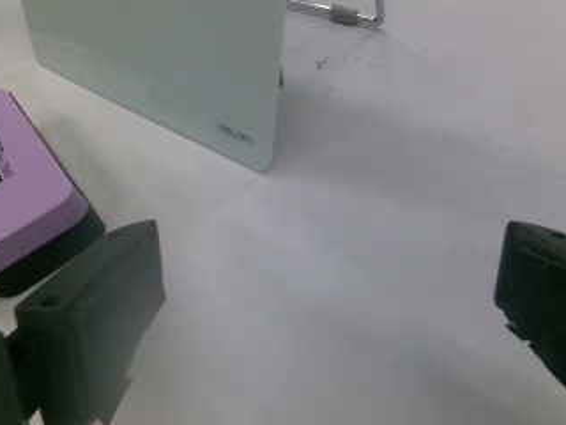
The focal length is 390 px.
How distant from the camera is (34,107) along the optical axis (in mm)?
241

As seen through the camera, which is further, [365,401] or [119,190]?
[119,190]

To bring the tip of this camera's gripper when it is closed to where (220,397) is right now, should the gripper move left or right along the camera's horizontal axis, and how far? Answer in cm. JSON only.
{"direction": "left", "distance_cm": 3.2}

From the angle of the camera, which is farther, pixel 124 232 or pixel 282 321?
pixel 282 321

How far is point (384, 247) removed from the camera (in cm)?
14.9

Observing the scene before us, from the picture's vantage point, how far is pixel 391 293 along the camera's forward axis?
13.7cm

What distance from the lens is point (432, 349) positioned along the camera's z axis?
0.406 feet

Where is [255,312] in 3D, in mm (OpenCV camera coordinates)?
(-10, 36, 139)

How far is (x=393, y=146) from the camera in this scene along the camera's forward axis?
181 millimetres

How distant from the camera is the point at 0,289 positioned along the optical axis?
0.498ft

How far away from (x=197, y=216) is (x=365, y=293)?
0.261 ft

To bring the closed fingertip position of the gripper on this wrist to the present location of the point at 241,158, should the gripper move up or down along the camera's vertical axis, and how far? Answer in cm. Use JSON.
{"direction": "up", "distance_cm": 3.4}

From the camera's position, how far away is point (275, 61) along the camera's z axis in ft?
0.494

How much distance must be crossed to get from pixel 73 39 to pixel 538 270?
0.863ft

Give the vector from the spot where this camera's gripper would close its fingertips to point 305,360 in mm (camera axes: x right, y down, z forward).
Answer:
(-4, 41, 15)

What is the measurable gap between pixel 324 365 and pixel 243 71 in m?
0.120

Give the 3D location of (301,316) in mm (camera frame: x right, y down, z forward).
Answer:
(7, 37, 137)

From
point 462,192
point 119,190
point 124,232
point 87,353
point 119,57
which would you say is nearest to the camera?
point 87,353

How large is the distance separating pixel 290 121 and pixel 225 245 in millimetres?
80

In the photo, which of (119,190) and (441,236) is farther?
(119,190)

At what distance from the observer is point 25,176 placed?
0.157 meters

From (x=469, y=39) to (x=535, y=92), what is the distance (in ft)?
0.189

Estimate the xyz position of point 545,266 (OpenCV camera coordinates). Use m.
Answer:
(0.053, 0.011, 0.076)

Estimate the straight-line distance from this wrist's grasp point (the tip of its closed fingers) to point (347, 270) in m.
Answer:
0.038

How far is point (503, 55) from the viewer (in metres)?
0.213

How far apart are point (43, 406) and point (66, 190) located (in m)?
0.106

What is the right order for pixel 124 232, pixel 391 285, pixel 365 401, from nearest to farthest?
1. pixel 124 232
2. pixel 365 401
3. pixel 391 285
